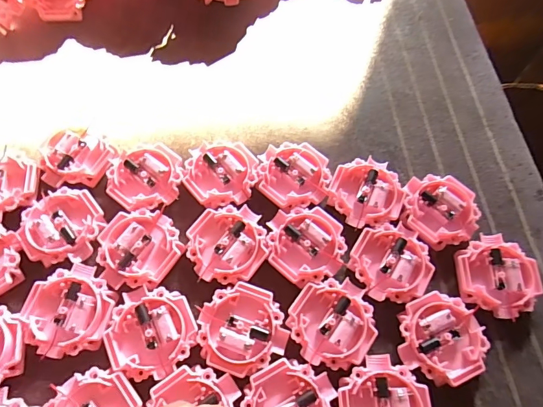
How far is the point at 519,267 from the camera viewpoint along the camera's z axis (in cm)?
26.4

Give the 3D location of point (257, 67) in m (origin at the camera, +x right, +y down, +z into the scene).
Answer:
(-0.012, -0.120, 0.348)

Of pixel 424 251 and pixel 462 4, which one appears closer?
pixel 424 251

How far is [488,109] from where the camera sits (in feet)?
1.114

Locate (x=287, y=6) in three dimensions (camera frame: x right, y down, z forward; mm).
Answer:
(15, -189, 379)

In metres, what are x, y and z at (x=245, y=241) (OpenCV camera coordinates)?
(-0.017, 0.025, 0.263)

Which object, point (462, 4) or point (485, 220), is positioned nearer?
point (485, 220)

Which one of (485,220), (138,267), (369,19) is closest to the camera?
(138,267)

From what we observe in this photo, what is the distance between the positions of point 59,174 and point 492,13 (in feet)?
3.267

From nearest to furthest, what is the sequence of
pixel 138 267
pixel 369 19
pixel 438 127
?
pixel 138 267, pixel 438 127, pixel 369 19

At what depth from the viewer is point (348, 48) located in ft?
1.181

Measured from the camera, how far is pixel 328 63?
354 millimetres

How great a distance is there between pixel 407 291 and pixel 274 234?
9.4cm

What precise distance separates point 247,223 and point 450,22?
0.937ft

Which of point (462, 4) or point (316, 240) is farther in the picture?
point (462, 4)

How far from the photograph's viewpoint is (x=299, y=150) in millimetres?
294

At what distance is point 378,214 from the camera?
0.911 ft

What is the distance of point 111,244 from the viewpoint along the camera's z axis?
0.850 feet

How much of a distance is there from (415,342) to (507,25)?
967 millimetres

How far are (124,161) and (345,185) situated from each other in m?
0.162

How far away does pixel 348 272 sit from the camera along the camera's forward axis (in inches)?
10.66

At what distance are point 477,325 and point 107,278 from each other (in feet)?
0.783

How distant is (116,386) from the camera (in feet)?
0.742
